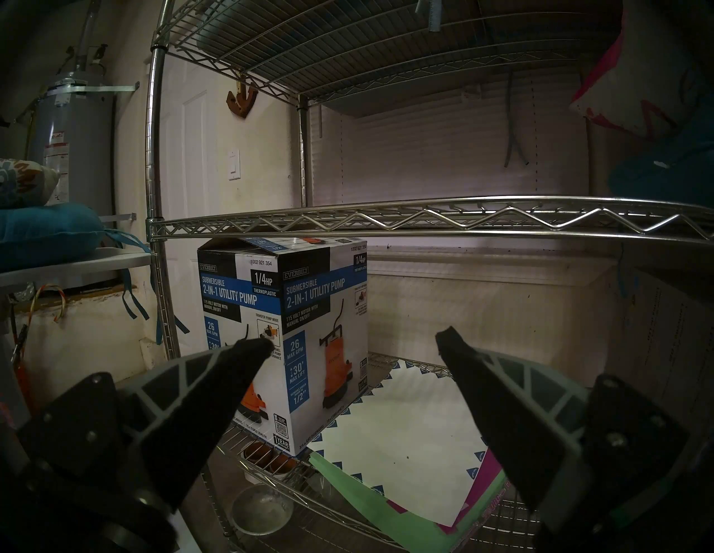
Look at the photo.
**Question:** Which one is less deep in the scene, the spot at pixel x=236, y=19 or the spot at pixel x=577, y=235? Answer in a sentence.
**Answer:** The spot at pixel x=577, y=235 is closer.

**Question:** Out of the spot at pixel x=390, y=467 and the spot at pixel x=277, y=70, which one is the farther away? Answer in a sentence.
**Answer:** The more distant is the spot at pixel x=277, y=70.

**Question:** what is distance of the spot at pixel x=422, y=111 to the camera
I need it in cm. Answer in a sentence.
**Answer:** It's roughly 74.2 cm from the lens.

